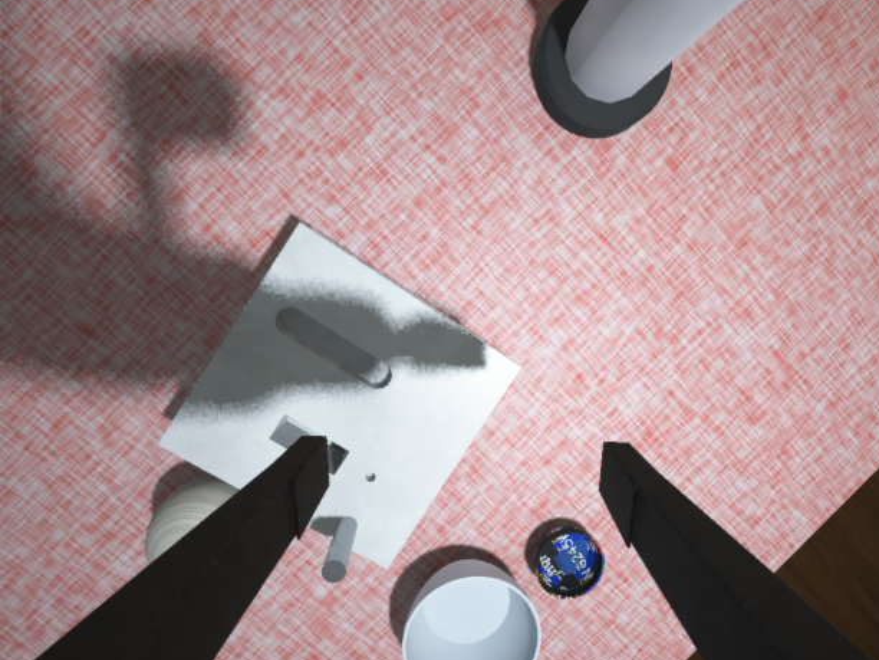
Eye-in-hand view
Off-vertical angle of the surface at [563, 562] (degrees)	90 deg
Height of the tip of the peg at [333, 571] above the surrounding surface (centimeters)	4.1 cm
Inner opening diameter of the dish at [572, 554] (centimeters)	4.8 cm
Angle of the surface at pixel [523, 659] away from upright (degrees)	12 deg
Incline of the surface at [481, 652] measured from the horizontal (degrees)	62 deg
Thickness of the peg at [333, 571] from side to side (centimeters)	1.2 cm
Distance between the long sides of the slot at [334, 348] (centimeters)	1.7 cm
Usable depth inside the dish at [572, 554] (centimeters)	1.5 cm
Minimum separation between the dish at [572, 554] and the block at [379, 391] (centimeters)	9.4 cm
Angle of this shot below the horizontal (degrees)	83 deg
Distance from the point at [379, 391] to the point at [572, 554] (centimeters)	19.9 cm
